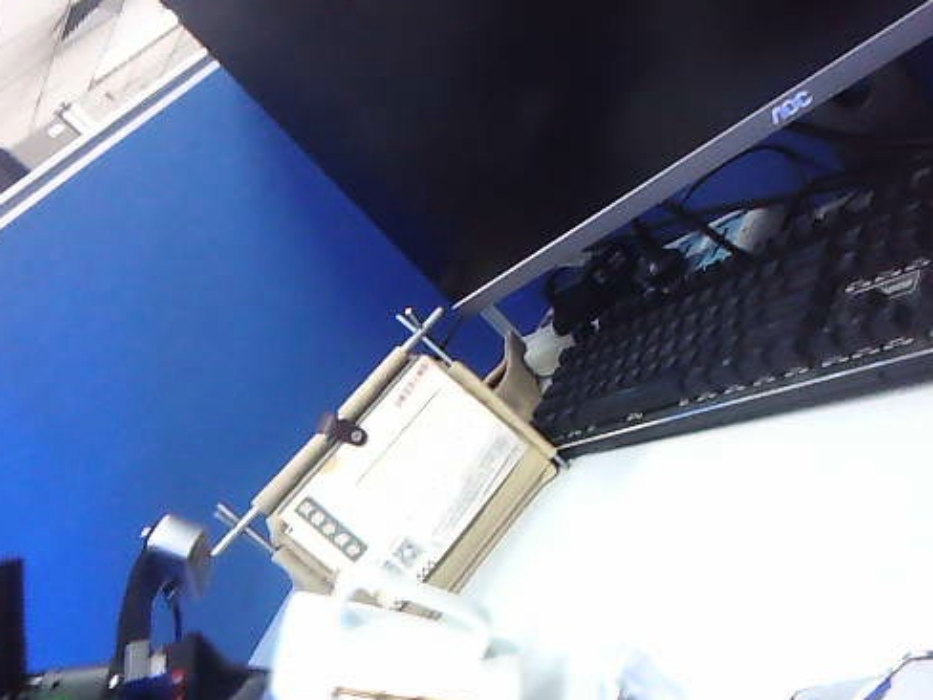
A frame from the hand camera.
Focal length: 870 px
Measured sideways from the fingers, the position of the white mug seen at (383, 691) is 0.061 meters to the left.
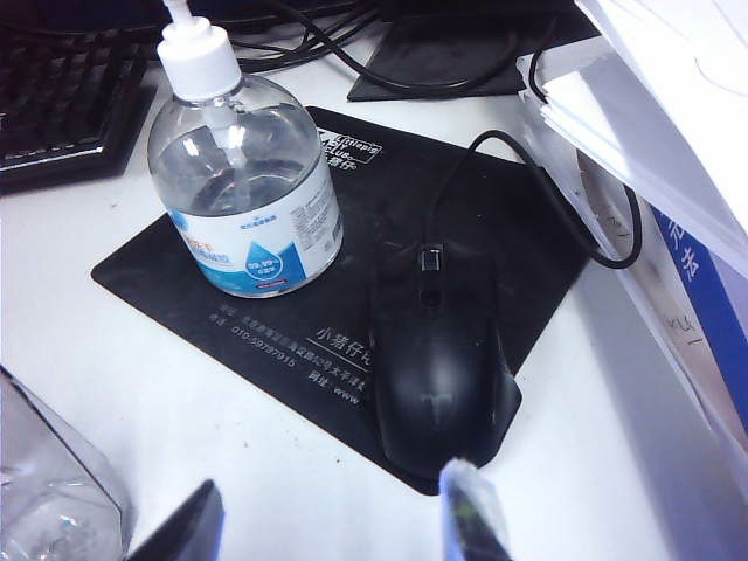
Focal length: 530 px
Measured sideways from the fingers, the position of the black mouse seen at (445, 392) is 0.032 meters to the right.
